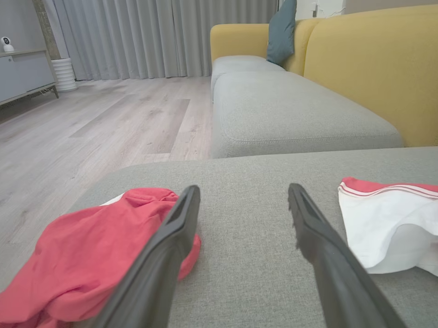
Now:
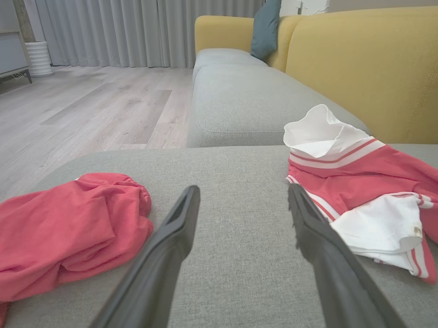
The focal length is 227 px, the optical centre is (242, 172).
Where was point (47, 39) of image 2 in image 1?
[71, 56]
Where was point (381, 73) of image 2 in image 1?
[409, 74]
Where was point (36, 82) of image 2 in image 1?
[62, 96]
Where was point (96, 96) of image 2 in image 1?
[119, 108]
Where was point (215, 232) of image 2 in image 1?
[263, 246]
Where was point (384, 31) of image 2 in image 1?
[410, 30]
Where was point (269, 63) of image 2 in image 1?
[286, 67]
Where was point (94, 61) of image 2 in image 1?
[115, 74]
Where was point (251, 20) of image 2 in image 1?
[266, 26]
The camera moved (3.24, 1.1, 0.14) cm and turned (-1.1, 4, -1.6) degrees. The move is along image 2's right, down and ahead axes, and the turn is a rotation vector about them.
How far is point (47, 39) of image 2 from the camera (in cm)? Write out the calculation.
In image 1: (71, 56)
Lens distortion: too large to triangulate
Depth ≈ 295.3 cm
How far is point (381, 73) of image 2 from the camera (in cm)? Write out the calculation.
In image 1: (409, 74)
Lens distortion: too large to triangulate
Depth ≈ 70.0 cm
